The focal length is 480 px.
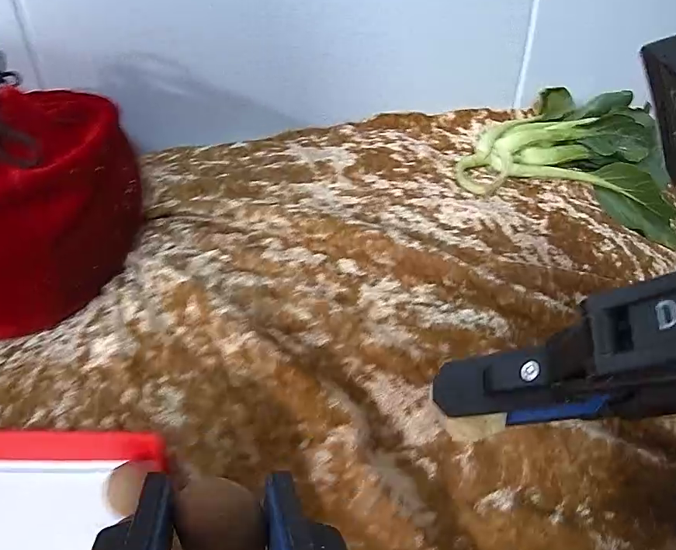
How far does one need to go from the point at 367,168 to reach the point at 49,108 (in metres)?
0.208

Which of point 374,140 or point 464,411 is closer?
point 464,411

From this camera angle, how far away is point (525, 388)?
13.6 cm

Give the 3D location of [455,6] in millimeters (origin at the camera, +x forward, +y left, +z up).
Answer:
(333, -105, 214)

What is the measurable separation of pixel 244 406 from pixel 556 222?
25.1cm

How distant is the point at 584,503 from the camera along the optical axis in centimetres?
18.8

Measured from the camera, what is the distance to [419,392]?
221 mm

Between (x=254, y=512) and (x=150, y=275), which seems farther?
(x=150, y=275)

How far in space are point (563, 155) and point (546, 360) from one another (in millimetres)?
282

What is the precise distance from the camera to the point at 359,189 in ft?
1.032

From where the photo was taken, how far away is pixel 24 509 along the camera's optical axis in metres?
0.148

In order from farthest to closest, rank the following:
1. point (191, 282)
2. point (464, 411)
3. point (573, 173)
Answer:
point (573, 173), point (191, 282), point (464, 411)

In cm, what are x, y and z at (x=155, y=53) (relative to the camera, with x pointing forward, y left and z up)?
(29.6, 11.6, 16.2)

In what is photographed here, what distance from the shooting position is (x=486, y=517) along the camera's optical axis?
185mm

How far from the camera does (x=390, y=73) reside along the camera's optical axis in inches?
14.32

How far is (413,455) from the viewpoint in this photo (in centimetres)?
20.0

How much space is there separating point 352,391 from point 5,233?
17.7 cm
